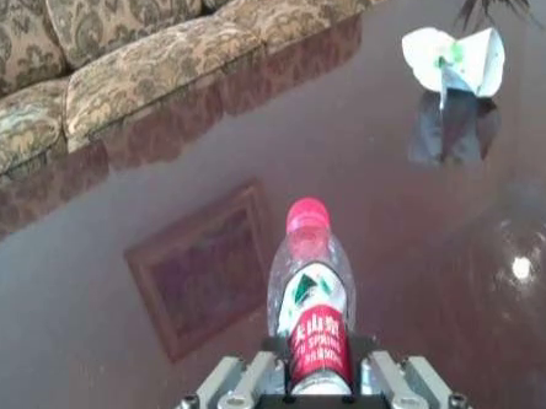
[request] Work out how far the crumpled white wrapper seen at (455, 59) is from the camera's viewpoint. Reply in plain English.
[reply] Measured from the camera, the crumpled white wrapper seen at (455, 59) is 450 millimeters away.
[request] Depth-wise, point (32, 26) or the bottle seen at (310, 303): which comes first? Reply in plain English.
[reply] In this photo, of point (32, 26) and the bottle seen at (310, 303), the one closer to the camera is the bottle seen at (310, 303).
[request] Please tell me the depth of point (442, 273) as seen from the camera. Reply in plain English.
[reply] Along the camera's viewing axis, point (442, 273) is 323 millimeters out.
